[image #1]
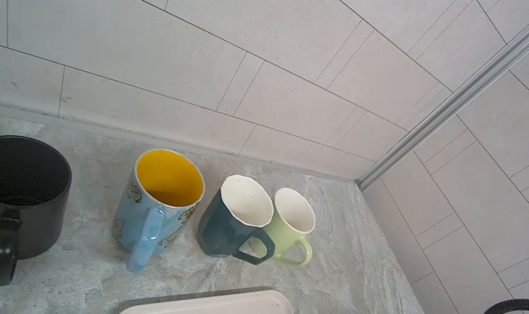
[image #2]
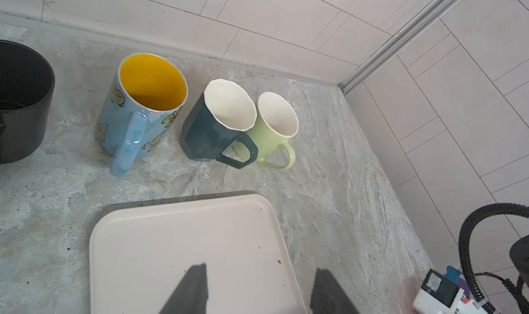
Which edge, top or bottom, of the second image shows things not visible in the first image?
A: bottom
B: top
A
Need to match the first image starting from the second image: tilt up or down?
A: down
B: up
B
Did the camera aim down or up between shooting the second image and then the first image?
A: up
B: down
A
